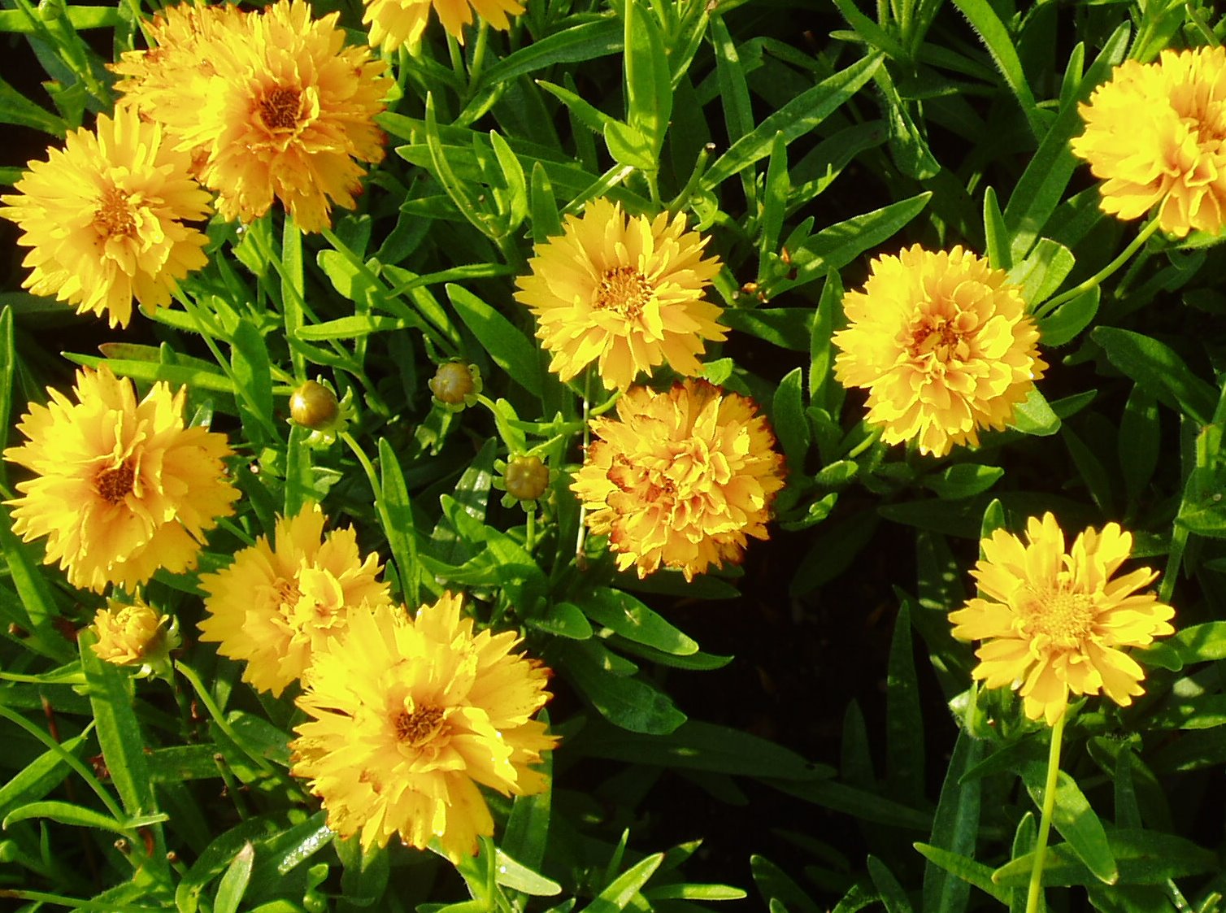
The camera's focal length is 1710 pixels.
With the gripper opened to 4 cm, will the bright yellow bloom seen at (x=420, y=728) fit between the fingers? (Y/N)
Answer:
N
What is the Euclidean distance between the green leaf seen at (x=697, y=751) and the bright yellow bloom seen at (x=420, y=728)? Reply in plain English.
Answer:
The direct distance between the green leaf seen at (x=697, y=751) and the bright yellow bloom seen at (x=420, y=728) works out to 11.8 cm.
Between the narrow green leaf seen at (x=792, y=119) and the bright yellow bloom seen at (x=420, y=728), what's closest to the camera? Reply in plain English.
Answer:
Measured from the camera, the closer of the narrow green leaf seen at (x=792, y=119) and the bright yellow bloom seen at (x=420, y=728) is the bright yellow bloom.
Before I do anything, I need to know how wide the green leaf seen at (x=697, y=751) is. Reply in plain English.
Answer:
In reality, the green leaf seen at (x=697, y=751) is 1.2 cm wide.
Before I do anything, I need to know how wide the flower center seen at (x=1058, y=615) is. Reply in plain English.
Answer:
The estimated width of the flower center seen at (x=1058, y=615) is 1.5 cm.
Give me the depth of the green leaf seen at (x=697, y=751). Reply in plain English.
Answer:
The estimated depth of the green leaf seen at (x=697, y=751) from the camera is 43.5 cm.
